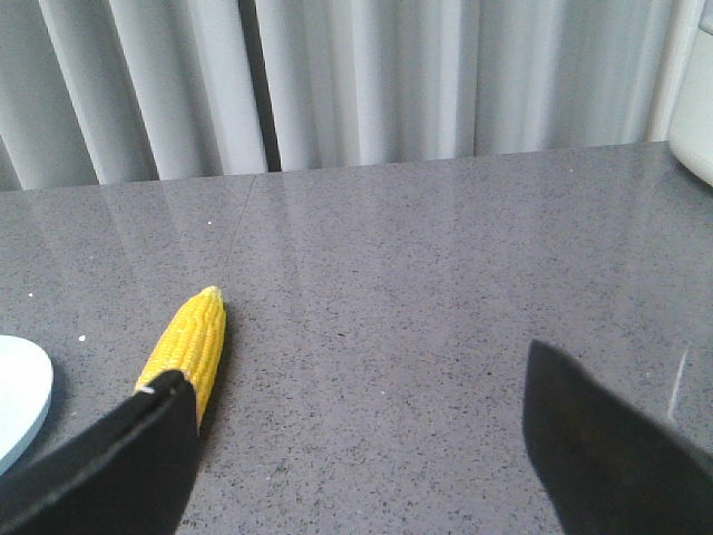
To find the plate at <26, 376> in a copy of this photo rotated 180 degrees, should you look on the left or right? right
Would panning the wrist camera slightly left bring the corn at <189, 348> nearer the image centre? yes
